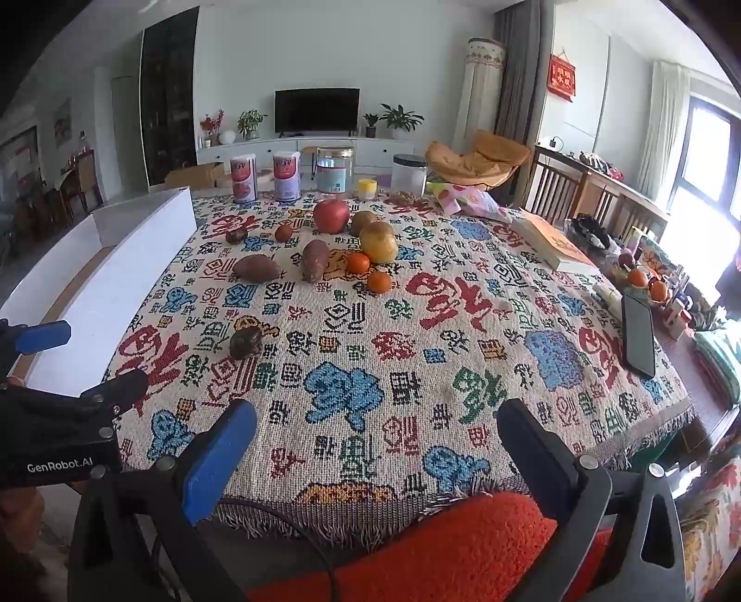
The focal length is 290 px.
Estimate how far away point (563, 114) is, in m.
1.623
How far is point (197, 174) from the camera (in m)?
2.176
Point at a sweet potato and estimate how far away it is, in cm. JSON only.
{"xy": [315, 260], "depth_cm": 37.5}
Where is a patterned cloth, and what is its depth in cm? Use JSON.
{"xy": [376, 398], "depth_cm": 25.9}
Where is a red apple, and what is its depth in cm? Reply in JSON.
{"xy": [333, 212], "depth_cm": 46.8}
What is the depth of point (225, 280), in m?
0.377
